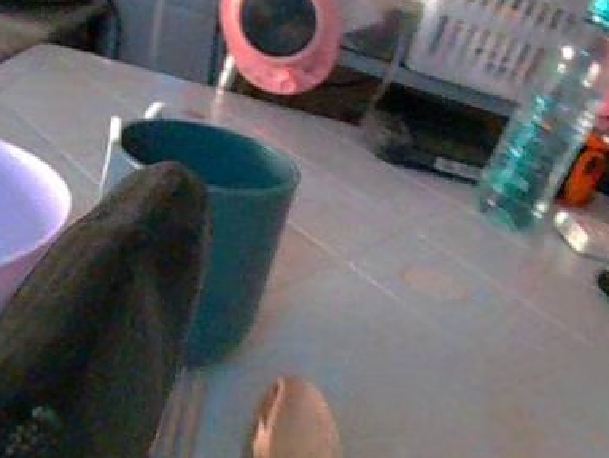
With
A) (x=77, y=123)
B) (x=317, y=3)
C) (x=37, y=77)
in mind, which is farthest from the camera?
(x=317, y=3)

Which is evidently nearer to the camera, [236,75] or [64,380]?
[64,380]

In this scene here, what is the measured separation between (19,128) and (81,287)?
44.9 cm

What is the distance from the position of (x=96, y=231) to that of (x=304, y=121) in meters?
0.65

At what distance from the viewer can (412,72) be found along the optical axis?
29.19 inches

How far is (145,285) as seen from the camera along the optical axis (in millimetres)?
77

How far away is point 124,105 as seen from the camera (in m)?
0.59

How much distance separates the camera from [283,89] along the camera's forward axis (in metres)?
0.71

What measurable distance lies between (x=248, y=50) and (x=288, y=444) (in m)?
0.54

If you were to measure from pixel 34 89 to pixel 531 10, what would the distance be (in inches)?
20.99

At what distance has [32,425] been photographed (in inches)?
2.34

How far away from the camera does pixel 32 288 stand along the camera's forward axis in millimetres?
67

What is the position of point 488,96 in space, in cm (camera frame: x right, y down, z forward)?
(22.4, -16.1, 75.7)

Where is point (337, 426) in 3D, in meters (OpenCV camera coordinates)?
(0.015, 0.082, 0.280)

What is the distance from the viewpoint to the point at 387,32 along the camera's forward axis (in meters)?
0.73

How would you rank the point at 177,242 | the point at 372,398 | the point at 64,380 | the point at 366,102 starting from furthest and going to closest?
the point at 366,102
the point at 372,398
the point at 177,242
the point at 64,380

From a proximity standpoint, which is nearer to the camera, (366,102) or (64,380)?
(64,380)

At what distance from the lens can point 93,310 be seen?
67 millimetres

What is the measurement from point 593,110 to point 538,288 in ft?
0.57

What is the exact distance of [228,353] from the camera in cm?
29.6

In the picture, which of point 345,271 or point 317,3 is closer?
point 345,271

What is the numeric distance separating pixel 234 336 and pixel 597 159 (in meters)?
0.56

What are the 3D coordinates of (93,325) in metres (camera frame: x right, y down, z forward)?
(-0.020, 0.009, 0.066)
